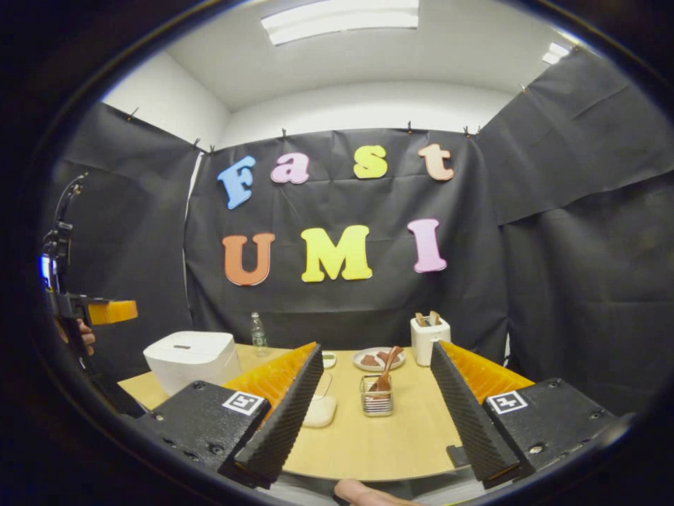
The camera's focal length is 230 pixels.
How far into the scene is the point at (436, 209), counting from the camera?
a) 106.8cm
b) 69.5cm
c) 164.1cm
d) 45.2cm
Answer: a)
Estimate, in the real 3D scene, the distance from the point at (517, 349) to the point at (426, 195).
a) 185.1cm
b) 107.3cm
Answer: b)
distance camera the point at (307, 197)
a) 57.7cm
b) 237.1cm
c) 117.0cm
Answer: c)
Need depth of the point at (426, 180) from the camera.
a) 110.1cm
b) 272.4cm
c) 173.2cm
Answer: a)
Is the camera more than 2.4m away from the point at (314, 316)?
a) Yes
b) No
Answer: b)
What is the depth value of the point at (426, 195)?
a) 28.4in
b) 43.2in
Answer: b)
